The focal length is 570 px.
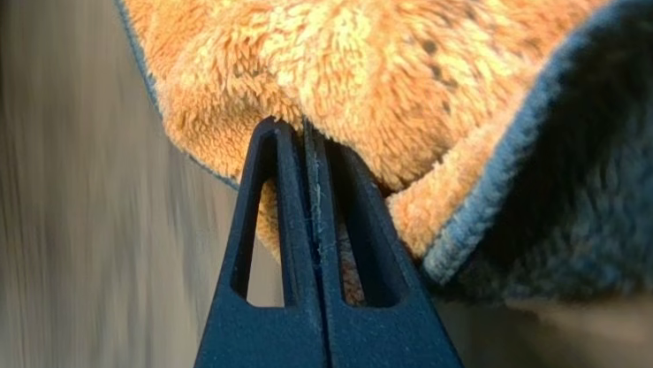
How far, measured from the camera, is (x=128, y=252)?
0.233 metres

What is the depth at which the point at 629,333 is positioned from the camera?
0.113 m

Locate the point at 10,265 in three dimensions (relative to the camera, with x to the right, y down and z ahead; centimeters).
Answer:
(-19.6, 5.2, 33.5)

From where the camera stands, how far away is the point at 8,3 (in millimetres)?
261

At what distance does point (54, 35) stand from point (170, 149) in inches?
3.68

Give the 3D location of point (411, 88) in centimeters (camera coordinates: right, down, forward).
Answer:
(1.5, -1.8, 10.8)

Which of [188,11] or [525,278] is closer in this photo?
[525,278]

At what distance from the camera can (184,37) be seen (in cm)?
16.2

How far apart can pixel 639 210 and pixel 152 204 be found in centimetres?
16.2

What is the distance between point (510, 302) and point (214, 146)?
85mm

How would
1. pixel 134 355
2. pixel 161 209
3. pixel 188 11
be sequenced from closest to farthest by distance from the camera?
pixel 188 11 < pixel 161 209 < pixel 134 355

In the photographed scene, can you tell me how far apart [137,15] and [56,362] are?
24.0 centimetres

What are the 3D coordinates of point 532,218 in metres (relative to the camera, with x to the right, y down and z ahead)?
(0.036, 0.006, 0.108)

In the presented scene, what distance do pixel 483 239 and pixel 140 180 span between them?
0.144 metres

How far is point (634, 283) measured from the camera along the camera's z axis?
0.362 feet

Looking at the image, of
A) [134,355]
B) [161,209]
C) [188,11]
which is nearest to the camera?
[188,11]

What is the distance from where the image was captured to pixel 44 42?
0.798ft

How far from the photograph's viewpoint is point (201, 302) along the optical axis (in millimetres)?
205

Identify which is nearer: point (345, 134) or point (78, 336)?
point (345, 134)

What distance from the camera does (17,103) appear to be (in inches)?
10.87

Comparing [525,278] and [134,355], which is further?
[134,355]

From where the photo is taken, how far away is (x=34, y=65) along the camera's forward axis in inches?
9.98

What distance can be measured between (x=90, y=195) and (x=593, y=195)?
207 mm
